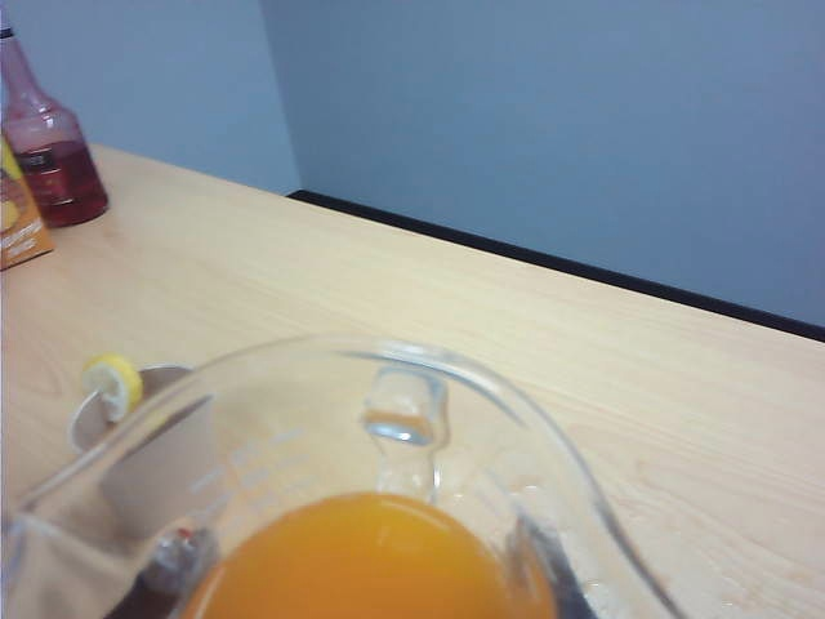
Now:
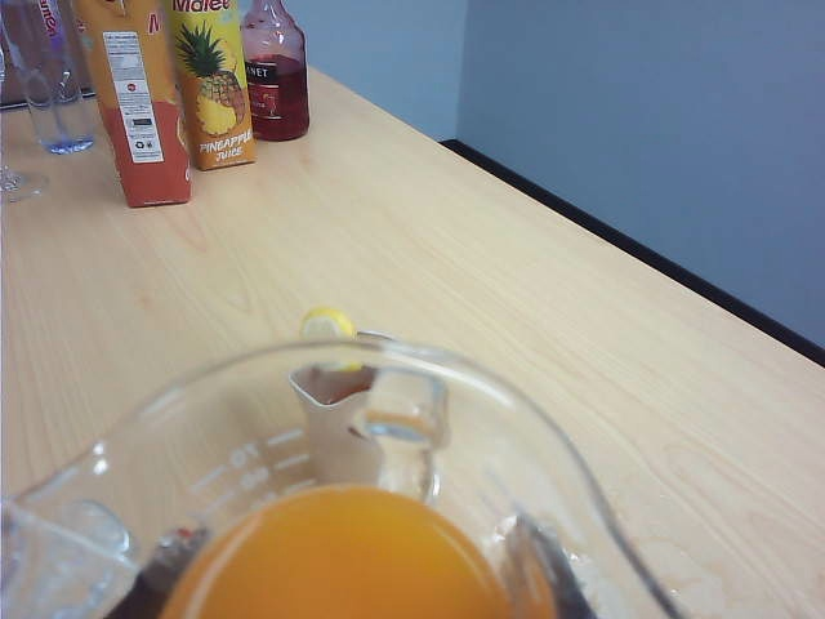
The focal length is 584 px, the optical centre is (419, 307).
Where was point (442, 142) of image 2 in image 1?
[286, 194]
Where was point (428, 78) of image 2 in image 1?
[255, 138]
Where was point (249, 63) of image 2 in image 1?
[21, 154]
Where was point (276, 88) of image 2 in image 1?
[58, 172]
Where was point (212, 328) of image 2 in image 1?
[18, 421]
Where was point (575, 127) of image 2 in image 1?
[404, 150]
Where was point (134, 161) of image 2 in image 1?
out of view
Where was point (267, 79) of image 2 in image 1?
[45, 165]
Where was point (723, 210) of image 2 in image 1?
[550, 191]
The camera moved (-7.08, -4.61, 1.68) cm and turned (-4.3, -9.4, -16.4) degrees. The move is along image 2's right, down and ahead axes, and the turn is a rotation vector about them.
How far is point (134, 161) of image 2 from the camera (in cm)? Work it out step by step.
Match in image 1: out of view, so can't triangulate
Depth ≈ 62.1 cm
